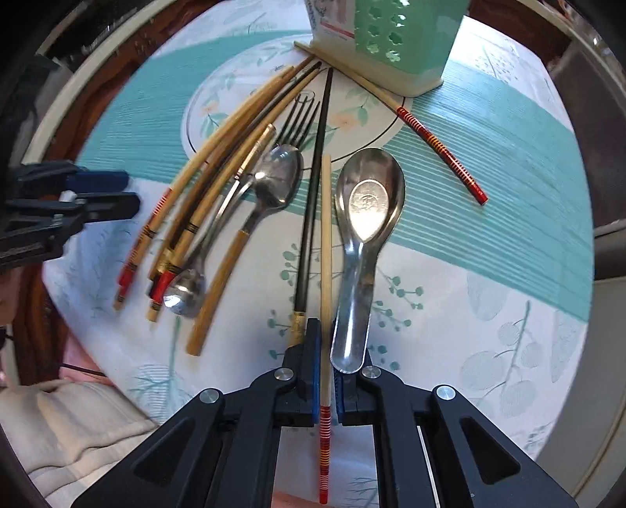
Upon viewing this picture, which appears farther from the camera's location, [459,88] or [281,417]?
[459,88]

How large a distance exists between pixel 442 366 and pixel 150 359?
1.042 feet

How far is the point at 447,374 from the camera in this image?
0.607ft

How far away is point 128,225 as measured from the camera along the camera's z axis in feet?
0.813

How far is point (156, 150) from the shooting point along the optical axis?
25.8 centimetres

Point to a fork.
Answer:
(301, 113)

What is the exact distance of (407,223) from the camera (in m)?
0.204

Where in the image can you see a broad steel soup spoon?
[366,219]

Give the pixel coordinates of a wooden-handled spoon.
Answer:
(269, 187)

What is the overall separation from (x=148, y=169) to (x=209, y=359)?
10.55 inches

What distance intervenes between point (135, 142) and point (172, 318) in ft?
0.984

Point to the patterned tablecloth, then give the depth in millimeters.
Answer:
(490, 274), 189 millimeters

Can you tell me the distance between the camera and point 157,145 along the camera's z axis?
259mm

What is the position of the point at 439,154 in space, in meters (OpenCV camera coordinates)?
(0.124, -0.116, 0.203)

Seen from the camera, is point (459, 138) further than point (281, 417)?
Yes

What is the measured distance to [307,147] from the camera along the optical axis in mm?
226

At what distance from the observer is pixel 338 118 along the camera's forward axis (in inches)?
8.97

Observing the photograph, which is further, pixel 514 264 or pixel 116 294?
pixel 116 294

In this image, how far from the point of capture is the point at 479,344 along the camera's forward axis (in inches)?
7.22

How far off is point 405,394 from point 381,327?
0.415 feet

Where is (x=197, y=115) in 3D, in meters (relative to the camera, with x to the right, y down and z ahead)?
(-0.167, -0.212, 0.254)

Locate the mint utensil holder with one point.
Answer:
(394,34)
